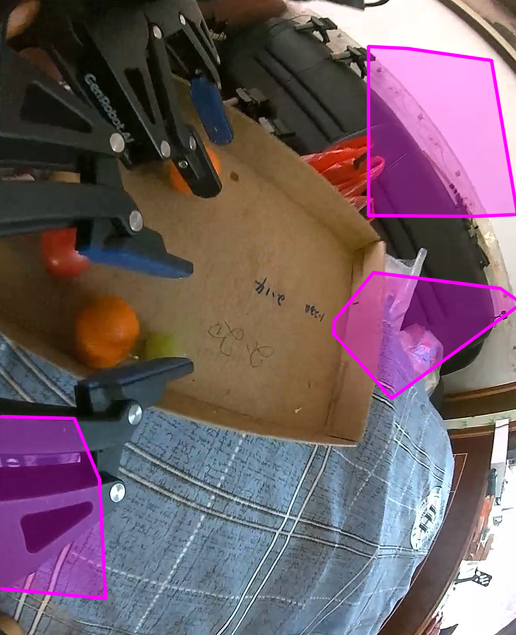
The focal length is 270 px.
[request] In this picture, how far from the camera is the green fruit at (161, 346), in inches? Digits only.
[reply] 5.2
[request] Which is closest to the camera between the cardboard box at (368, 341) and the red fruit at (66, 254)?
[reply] red fruit
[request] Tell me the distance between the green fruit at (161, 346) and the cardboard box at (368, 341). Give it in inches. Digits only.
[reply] 6.6
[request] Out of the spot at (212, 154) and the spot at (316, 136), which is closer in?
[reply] spot at (212, 154)
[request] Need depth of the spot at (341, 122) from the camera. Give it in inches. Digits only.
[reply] 30.1
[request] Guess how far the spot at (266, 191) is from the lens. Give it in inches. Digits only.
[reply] 8.3
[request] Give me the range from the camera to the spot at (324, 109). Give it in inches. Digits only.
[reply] 30.1
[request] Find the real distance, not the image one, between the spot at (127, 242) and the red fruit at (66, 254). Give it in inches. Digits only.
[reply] 2.2
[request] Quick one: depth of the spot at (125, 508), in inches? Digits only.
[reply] 4.2
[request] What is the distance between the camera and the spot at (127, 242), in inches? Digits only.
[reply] 2.8
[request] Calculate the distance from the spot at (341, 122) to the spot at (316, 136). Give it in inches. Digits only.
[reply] 4.6
